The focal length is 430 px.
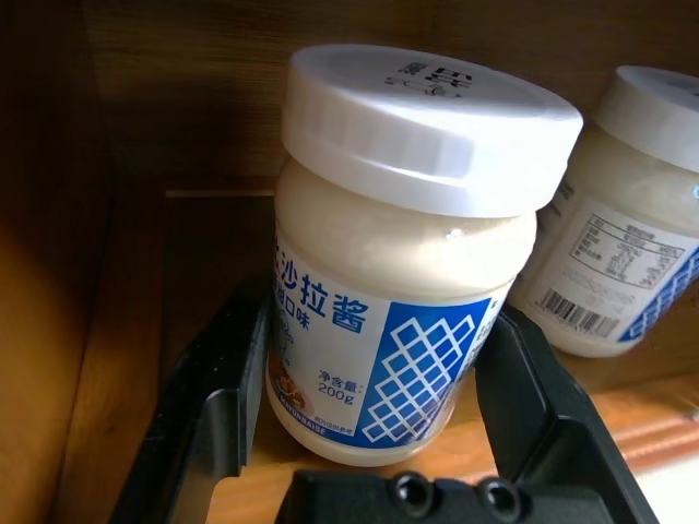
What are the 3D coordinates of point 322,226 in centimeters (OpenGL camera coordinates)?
(-0.4, 0.6, -7.1)

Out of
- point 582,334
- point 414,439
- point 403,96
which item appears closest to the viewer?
point 403,96

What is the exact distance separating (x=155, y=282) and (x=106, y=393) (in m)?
0.047

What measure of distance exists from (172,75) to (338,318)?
0.150m

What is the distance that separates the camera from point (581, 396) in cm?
7.4

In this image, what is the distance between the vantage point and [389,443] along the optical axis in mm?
99

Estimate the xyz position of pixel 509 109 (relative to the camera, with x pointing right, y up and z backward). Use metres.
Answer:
(0.024, 0.024, -0.066)

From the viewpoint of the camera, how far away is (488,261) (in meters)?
0.071

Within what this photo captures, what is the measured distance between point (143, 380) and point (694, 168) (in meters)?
0.160

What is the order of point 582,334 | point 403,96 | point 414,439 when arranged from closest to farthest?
1. point 403,96
2. point 414,439
3. point 582,334

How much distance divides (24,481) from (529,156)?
107 millimetres

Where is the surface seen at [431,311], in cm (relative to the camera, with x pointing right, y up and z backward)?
(1.4, -0.8, -7.3)

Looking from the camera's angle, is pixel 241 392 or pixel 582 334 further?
pixel 582 334

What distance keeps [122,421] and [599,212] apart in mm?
146

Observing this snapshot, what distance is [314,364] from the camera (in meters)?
0.087

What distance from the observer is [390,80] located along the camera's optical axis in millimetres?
69

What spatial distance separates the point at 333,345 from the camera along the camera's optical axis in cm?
8.1

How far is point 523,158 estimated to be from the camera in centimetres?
6.1

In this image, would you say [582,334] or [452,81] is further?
[582,334]

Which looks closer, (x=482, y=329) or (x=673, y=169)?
(x=482, y=329)

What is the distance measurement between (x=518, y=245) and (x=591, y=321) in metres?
0.089

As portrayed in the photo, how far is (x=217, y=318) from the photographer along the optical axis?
84mm

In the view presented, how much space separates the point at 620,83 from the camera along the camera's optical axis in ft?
0.395
